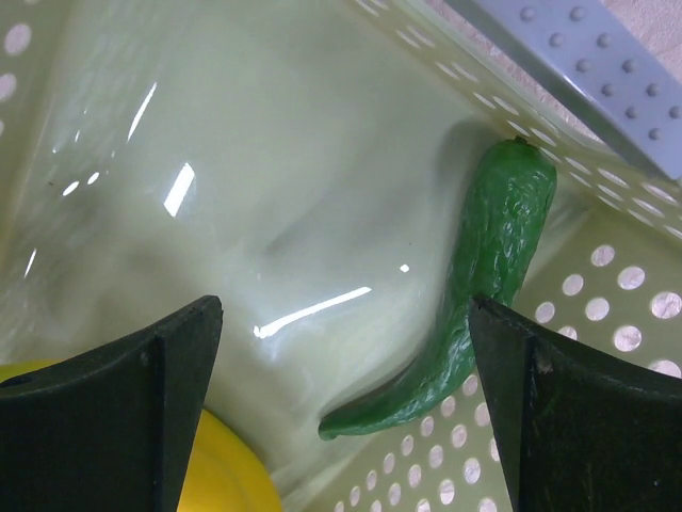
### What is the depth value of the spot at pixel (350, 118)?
14.6 cm

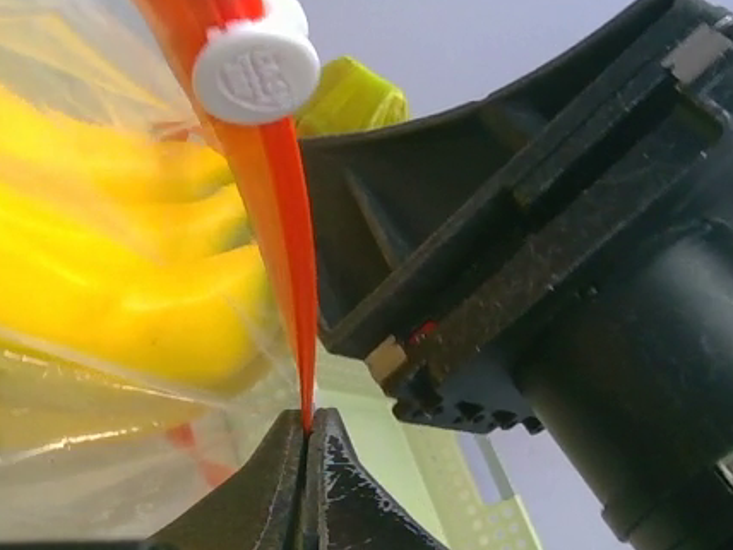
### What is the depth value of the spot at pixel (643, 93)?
12.4 cm

